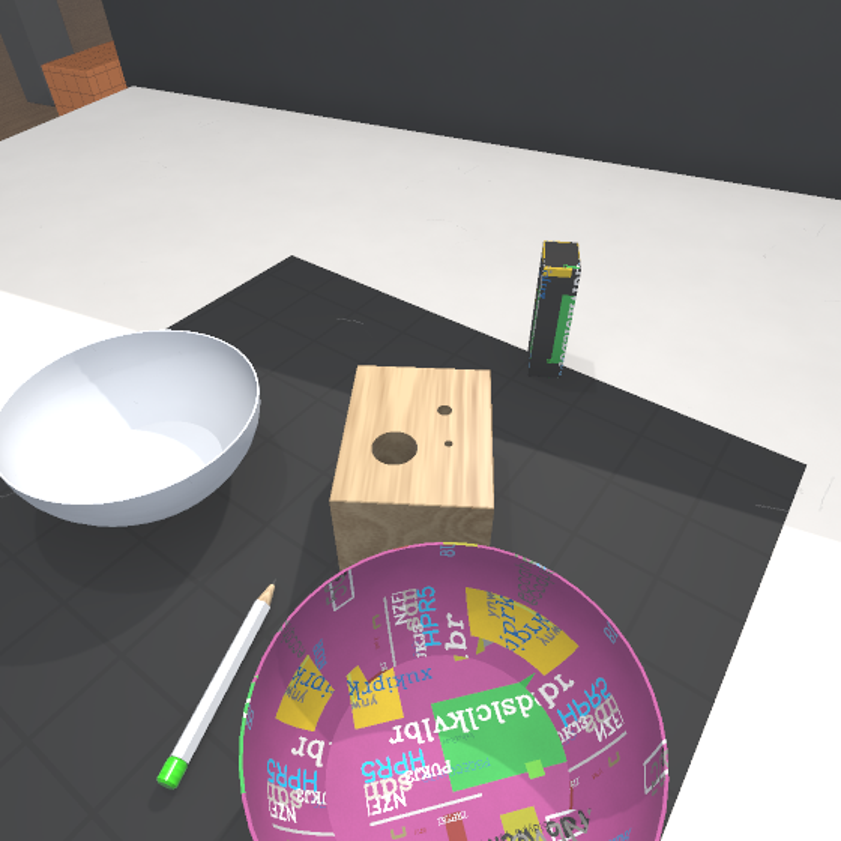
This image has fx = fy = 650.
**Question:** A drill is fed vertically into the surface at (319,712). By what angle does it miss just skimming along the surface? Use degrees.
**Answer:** 36°

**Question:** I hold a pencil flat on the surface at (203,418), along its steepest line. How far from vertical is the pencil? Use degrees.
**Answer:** 50°

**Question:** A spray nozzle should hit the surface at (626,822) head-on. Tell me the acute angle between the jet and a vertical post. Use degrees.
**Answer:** 69°

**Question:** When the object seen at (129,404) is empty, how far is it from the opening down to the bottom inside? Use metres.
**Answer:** 0.049 metres

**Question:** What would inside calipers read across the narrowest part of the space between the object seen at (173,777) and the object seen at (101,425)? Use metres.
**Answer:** 0.056 metres

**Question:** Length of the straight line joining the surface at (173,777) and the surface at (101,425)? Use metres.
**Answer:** 0.217 metres

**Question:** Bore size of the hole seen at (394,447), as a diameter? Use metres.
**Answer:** 0.022 metres

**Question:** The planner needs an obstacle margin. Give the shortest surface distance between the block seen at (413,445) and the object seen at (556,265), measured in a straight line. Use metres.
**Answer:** 0.075 metres

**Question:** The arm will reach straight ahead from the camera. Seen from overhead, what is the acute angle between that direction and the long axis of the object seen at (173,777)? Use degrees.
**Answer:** 17°

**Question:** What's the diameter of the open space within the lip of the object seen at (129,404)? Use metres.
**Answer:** 0.134 metres

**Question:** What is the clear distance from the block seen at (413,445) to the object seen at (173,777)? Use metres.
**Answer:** 0.032 metres

